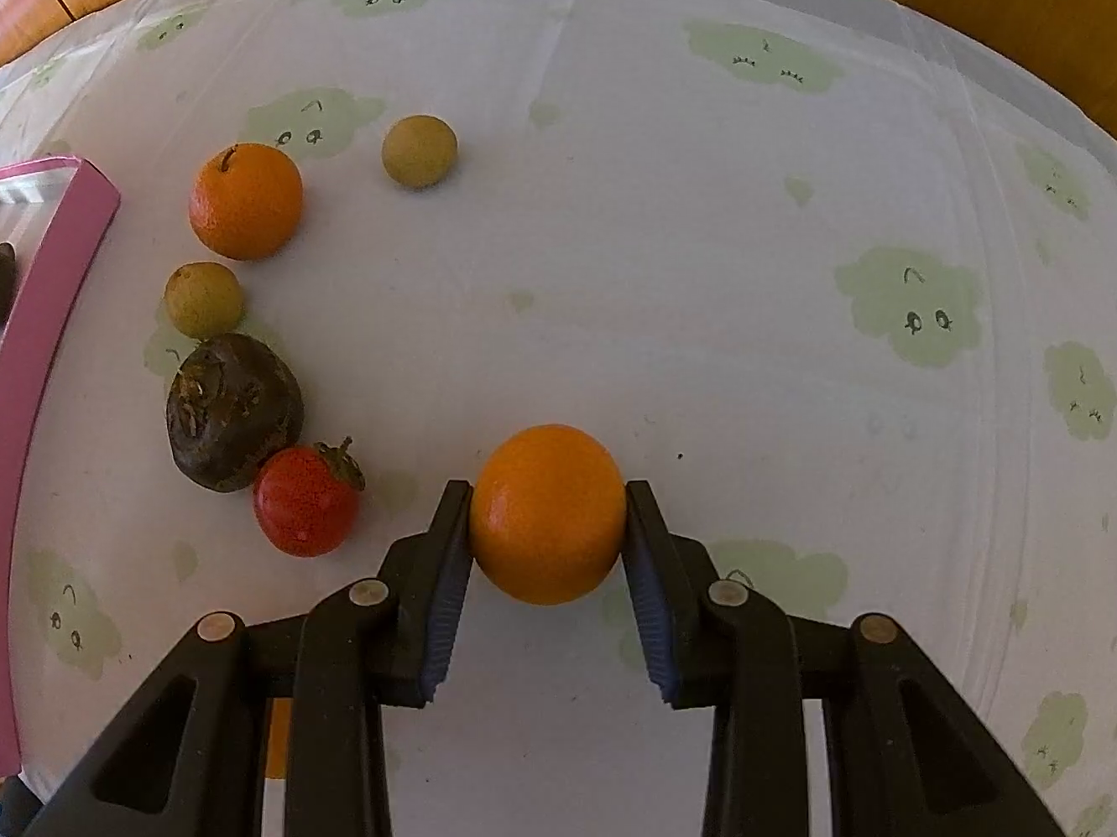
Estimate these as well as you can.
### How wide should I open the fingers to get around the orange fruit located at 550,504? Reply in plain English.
My estimate is 1.3 inches.

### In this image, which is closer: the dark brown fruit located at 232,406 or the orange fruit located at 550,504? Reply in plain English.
That's the orange fruit.

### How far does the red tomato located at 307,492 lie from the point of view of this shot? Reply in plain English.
It's 4.3 inches away.

